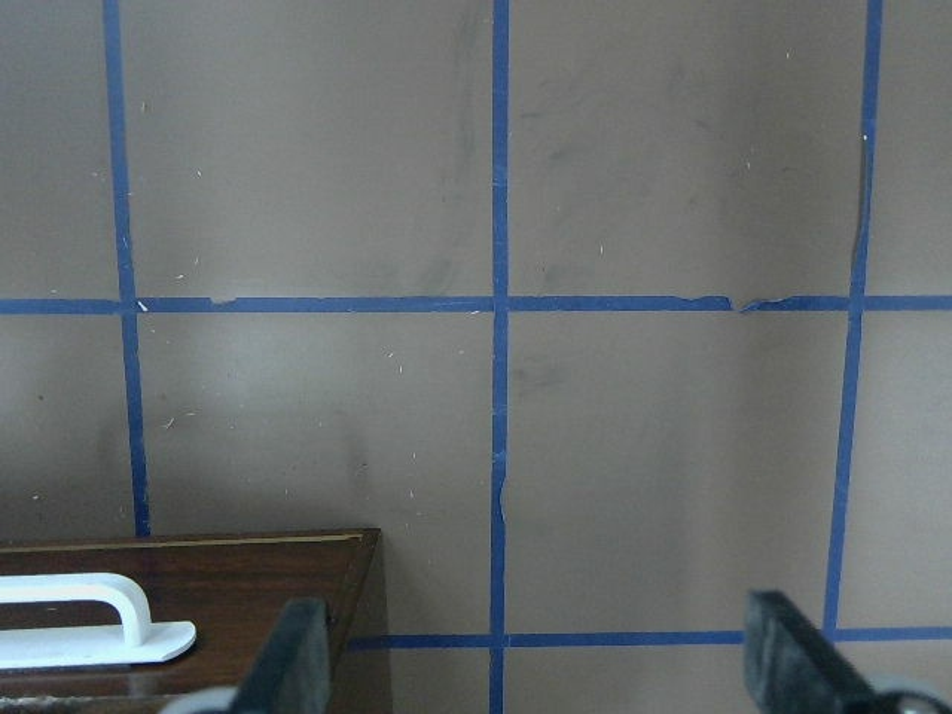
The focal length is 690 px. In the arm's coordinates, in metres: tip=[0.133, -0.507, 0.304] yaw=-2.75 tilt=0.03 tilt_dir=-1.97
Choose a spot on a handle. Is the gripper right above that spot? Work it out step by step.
Handle: at (89, 649)
Where the gripper would land: (490, 410)
Offset right in the image ~ -0.206 m
Offset up in the image ~ -0.096 m
Image right, in the arm's axes = (cos(yaw), sin(yaw)) = (cos(-2.75), sin(-2.75)) = (-0.924, -0.382)
Image up, in the arm's axes = (-sin(yaw), cos(yaw)) = (0.382, -0.924)
Move = offset right * image right + offset up * image up = -0.206 * (-0.924, -0.382) + (-0.096) * (0.382, -0.924) = (0.154, 0.167) m
New position = tip + move = (0.133, -0.507) + (0.154, 0.167) = (0.287, -0.340) m
Distance to move = sqrt(0.154**2 + 0.167**2) = 0.227 m
Lined up (within 0.02 m)? 0.227 >= 0.02, so no
